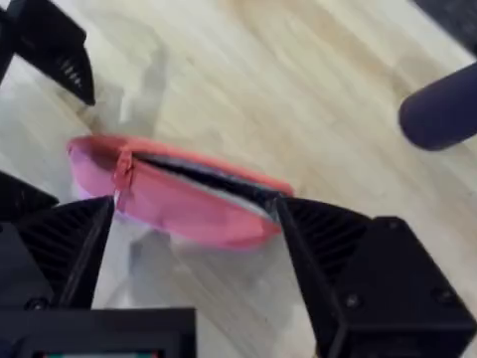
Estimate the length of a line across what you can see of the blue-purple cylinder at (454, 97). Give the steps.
Actual span ≈ 6.5 cm
Opposite edges: (445, 77), (473, 134)
Span in pixels = √((473 − 445)² + (134 − 77)²) = 64 px
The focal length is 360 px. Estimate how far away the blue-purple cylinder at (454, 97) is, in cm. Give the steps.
Depth = focal length × actual span / span in pixels = 360 × 6.5 / 64 = 36.6 cm
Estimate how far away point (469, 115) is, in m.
0.35
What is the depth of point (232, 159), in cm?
42.4
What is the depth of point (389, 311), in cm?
10.6
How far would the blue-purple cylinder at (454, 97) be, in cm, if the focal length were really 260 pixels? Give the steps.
Depth = focal length × actual span / span in pixels = 260 × 6.5 / 64 = 26.4 cm
